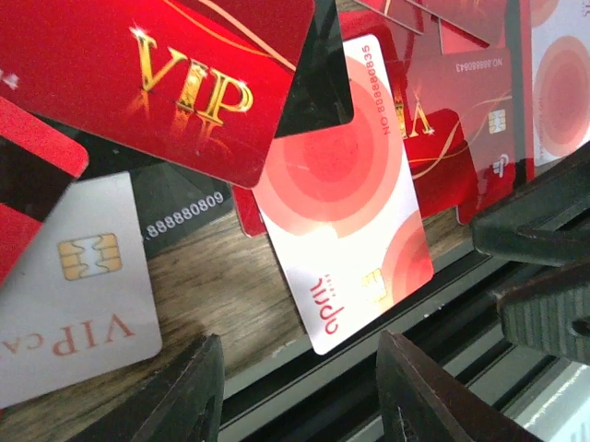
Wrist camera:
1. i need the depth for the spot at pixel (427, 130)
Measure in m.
About 0.124 metres from the camera.
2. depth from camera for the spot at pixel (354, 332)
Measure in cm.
Estimated at 13.2 centimetres.
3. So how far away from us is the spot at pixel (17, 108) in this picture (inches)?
It's about 2.6 inches away.
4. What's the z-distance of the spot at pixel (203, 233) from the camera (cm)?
Roughly 9.1 centimetres.
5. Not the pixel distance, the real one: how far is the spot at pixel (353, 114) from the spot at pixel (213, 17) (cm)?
It's about 4.6 centimetres.
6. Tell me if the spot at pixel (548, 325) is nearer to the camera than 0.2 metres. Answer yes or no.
Yes
